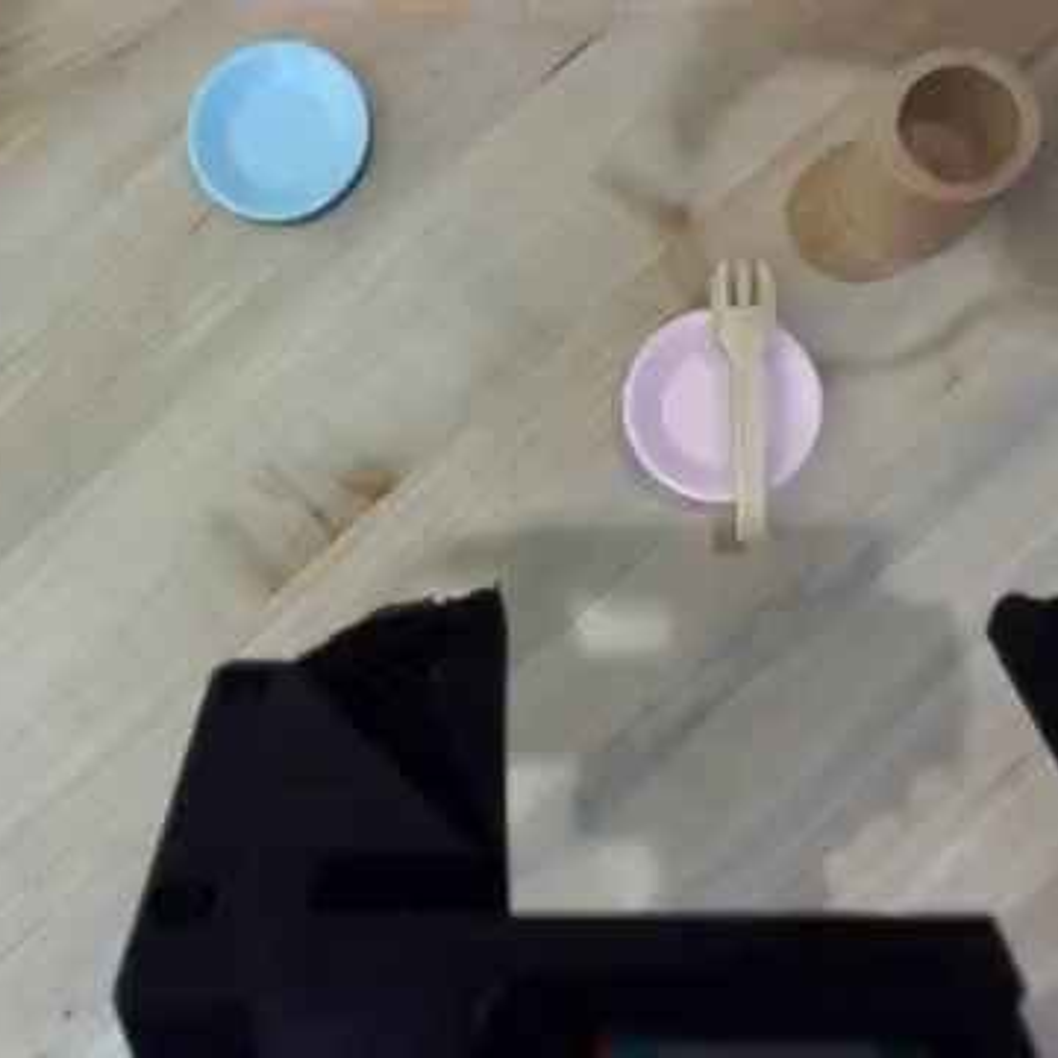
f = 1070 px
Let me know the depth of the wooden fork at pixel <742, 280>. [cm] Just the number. 44.2
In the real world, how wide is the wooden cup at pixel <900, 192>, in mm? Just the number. 54
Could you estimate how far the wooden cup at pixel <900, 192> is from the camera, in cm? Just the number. 39.4
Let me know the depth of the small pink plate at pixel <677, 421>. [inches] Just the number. 17.3
